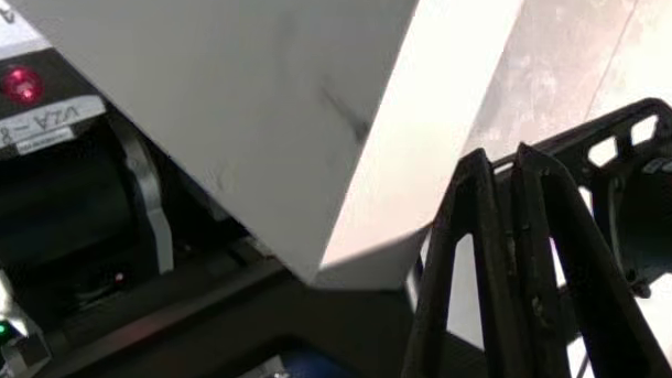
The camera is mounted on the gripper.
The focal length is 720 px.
Q: Work out how far the spot at <98, 157> is from the camera's viewpoint. A rough figure will do.
A: About 693 mm
Q: Which has more distance from the camera: the spot at <249, 311> or the spot at <55, 108>?
A: The spot at <55, 108>
Q: What distance is there between the spot at <187, 319> and the spot at <74, 376>? A rough figure will do.
A: About 59 mm
Q: Which is nearer to the camera, would you say: the spot at <74, 376> or the spot at <34, 116>?
A: The spot at <74, 376>
